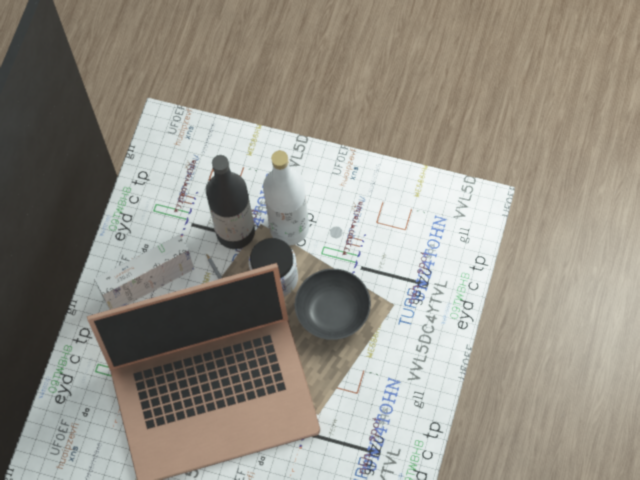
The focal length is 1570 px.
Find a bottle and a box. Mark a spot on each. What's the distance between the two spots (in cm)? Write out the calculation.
Bottle: at (229, 206), depth: about 281.8 cm
Box: at (145, 273), depth: about 288.1 cm
Offset across the image: about 19.9 cm
Depth offset = 288.1 - 281.8 = 6.3 cm
Distance = sqrt(offset across the image^2 + depth offset^2) = sqrt(19.9^2 + 6.3^2) = 20.9 cm
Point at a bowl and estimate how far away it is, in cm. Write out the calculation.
Pixel: (332, 303)
Opposite edges: (295, 304), (370, 304)
Span in pixels = 370 - 295 = 75 px
Physical span: about 13.9 cm
Distance from the camera = focal length * physical span / span in pixels = 1570 * 13.9 / 75 = 291.0 cm
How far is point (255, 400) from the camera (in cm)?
286.0
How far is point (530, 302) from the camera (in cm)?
359.4
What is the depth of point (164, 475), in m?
2.81
